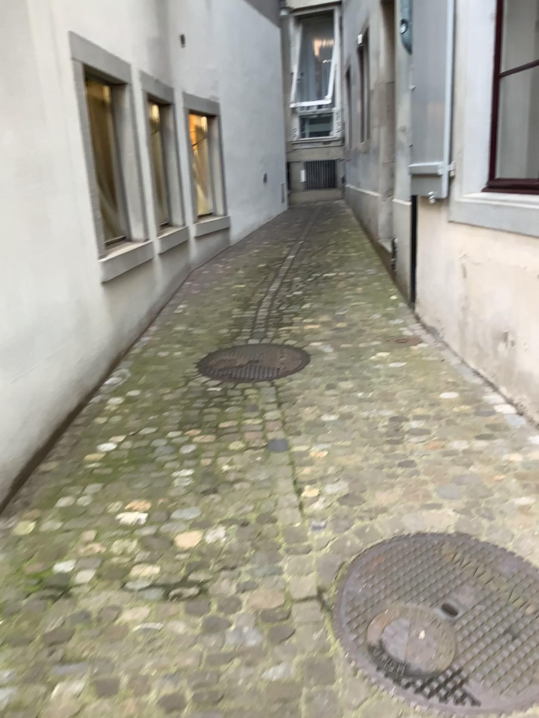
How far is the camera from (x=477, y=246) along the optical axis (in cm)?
336

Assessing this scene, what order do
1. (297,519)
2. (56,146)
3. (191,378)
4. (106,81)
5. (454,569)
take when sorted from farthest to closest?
(106,81)
(191,378)
(56,146)
(297,519)
(454,569)

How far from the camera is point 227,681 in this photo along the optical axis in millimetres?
1704

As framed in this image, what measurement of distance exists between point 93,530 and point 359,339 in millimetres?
2361

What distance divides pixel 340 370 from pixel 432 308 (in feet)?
3.20

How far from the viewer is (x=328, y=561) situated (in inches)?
83.8

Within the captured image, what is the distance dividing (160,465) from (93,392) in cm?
97

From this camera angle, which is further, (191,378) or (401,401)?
(191,378)

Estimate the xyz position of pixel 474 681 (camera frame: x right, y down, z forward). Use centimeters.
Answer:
(57, 91, 165)

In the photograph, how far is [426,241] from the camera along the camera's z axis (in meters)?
4.20

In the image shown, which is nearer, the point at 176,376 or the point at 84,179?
the point at 84,179

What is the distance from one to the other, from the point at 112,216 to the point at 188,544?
2.51 meters

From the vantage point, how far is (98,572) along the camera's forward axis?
7.10ft

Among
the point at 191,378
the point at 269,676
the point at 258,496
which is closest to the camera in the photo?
the point at 269,676

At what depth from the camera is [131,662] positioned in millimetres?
1795

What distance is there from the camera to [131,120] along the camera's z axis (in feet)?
14.8

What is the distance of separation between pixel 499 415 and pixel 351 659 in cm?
167

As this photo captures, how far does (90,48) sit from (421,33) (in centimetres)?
219

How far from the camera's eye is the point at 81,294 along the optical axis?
342 cm

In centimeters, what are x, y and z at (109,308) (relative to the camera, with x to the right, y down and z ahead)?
(-104, -28, 392)

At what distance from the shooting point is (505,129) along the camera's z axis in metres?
3.50

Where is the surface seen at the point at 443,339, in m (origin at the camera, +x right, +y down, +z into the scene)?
(1.17, -0.08, 4.00)

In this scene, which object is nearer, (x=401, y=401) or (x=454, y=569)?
(x=454, y=569)
